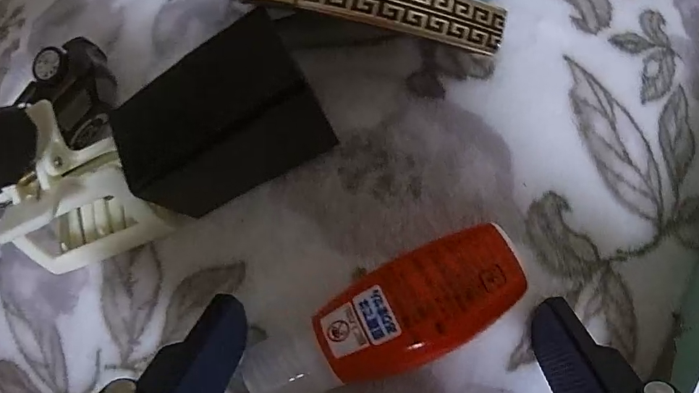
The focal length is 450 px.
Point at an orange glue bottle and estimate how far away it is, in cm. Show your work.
Location: (422, 304)
Edges: (359, 279), (408, 370)
Span in pixels = sqrt((408 - 359)**2 + (370 - 279)**2) = 103 px
Actual span ~ 2.5 cm
Distance from the camera = focal length * actual span / span in pixels = 450 * 2.5 / 103 = 10.9 cm
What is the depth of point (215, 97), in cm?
9.5
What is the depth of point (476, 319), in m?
0.099
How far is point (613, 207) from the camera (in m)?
0.124
